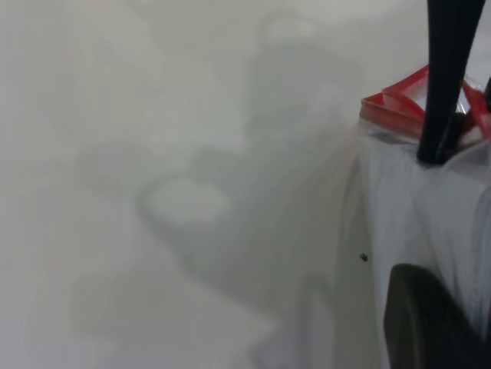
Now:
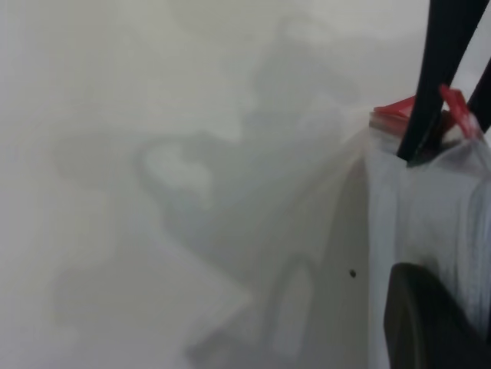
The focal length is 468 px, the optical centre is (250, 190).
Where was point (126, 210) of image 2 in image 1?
[128, 228]
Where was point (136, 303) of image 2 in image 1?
[151, 320]
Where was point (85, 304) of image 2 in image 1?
[101, 329]
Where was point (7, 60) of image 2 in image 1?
out of view
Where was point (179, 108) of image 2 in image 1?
[166, 115]
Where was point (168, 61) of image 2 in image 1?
[148, 70]
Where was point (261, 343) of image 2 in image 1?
[284, 341]
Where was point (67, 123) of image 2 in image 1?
[57, 150]
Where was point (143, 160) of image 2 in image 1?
[138, 174]
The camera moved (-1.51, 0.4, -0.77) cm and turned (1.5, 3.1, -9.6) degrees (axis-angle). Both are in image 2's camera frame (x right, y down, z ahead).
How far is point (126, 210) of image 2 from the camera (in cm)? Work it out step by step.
In image 1: (128, 228)
Lens distortion: small
Corrected for the turn = (128, 228) rotated by (-1.5, -3.1, 9.6) degrees = (95, 218)
Disparity in x = 95 - 126 = -31 px
Pixels from centre = 95 - 250 = -155 px
Depth = (focal length * move right - pixels from centre * move ahead) / disparity = (468 * (-1.51) - (-155) * (-0.77)) / (-31) = (-706.68 - 119.35) / (-31) = -826.03 / (-31) = 26.6 cm
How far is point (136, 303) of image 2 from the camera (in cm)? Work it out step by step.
In image 1: (151, 320)
Lens distortion: small
Corrected for the turn = (151, 320) rotated by (-1.5, -3.1, 9.6) degrees = (102, 314)
Disparity in x = 102 - 136 = -34 px
Pixels from centre = 102 - 250 = -148 px
Depth = (focal length * move right - pixels from centre * move ahead) / disparity = (468 * (-1.51) - (-148) * (-0.77)) / (-34) = (-706.68 - 113.96) / (-34) = -820.64 / (-34) = 24.1 cm
